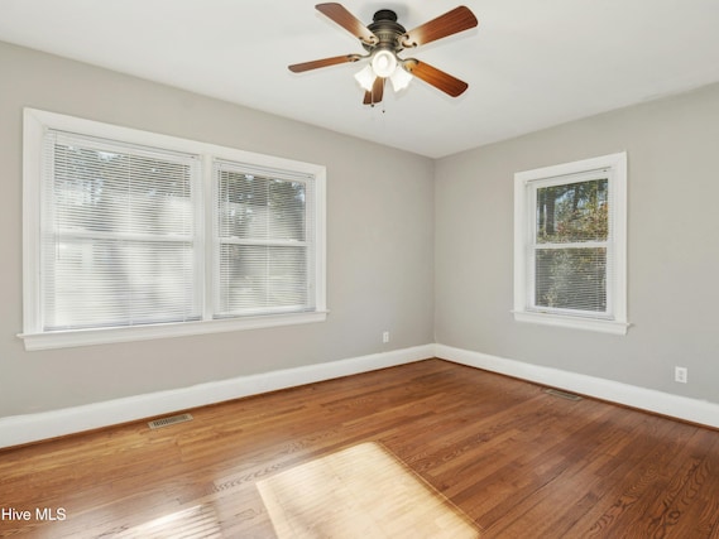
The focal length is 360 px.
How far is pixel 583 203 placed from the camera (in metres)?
3.55

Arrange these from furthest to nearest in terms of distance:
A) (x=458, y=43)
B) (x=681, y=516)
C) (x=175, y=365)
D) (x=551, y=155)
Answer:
1. (x=551, y=155)
2. (x=175, y=365)
3. (x=458, y=43)
4. (x=681, y=516)

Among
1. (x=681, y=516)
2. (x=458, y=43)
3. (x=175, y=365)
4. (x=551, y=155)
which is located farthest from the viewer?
(x=551, y=155)

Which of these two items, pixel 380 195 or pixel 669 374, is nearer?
pixel 669 374

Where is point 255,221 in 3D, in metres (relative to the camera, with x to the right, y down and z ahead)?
(-0.98, -0.45, 3.42)

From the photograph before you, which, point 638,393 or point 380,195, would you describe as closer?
point 638,393

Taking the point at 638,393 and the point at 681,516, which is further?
the point at 638,393

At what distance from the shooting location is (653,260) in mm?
3101

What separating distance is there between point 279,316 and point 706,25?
12.0 feet

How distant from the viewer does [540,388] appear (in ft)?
12.1

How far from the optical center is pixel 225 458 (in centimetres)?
228

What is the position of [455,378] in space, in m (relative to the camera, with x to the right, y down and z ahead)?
(1.05, 1.19, 4.00)

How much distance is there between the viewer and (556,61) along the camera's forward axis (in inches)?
102

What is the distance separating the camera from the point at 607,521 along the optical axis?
5.76 feet

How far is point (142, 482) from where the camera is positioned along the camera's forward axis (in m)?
2.02

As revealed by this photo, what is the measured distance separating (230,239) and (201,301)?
0.59 meters

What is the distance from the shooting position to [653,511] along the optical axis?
6.02 feet

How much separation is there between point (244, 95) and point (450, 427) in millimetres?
3180

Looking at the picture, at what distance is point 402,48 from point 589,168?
7.80ft

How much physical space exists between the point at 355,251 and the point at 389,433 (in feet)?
6.60

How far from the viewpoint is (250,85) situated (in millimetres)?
2930

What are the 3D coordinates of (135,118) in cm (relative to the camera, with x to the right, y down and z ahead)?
(-173, -117, 280)

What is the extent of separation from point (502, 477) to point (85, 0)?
140 inches
